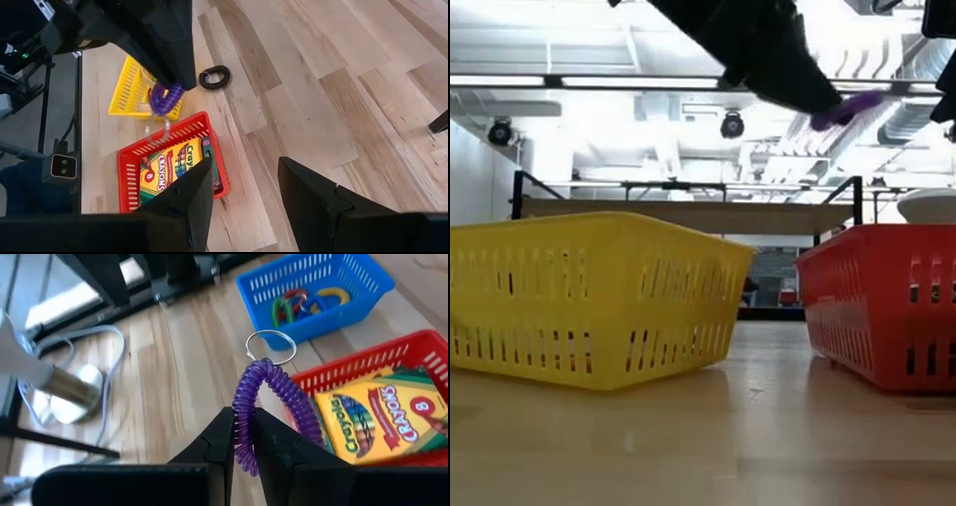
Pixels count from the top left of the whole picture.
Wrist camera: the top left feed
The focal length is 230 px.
If the gripper moves 20 centimetres in the direction it points, is it still short of the black coil keychain at (214,76), or not? (yes/no)
Yes.
Give me the in-plane correction for aiming the gripper at the black coil keychain at (214,76).
Left: 4 centimetres; up: 0 centimetres.
